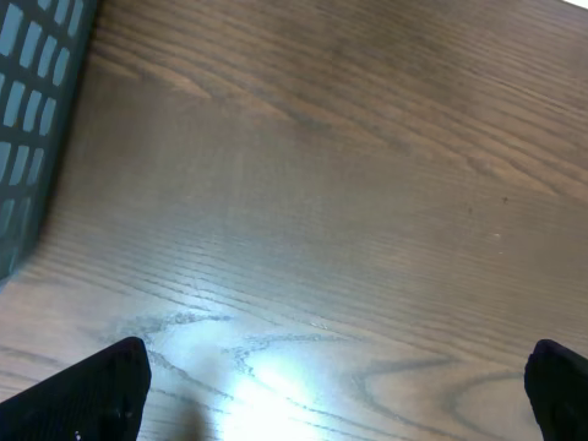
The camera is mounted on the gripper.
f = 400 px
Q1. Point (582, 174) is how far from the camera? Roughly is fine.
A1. ~0.37 meters.

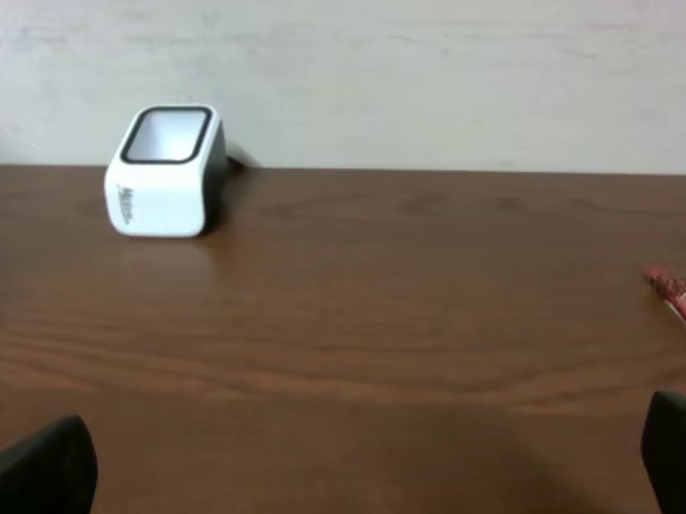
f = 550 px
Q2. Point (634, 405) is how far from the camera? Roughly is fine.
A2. ~0.32 meters.

